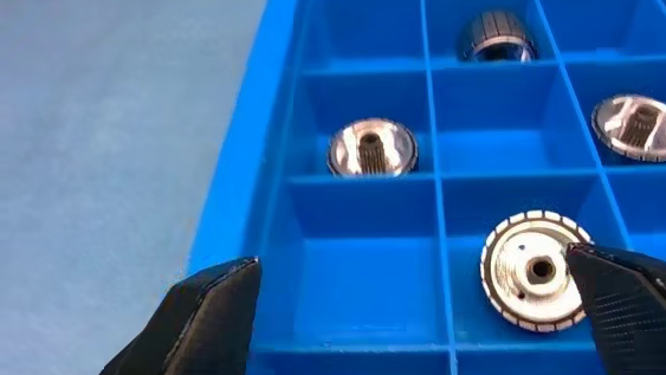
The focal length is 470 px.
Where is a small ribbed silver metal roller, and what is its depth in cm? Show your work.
Position in the image: (493, 36)
Edge pixels: (460, 36), (528, 36)
Apparent size = 528 - 460 = 68 px
Real size ~ 3.1 cm
Depth = focal length * real size / apparent size = 470 * 3.1 / 68 = 21.4 cm
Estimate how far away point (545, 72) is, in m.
0.200
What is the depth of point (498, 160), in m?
0.217
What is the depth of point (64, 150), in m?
0.285
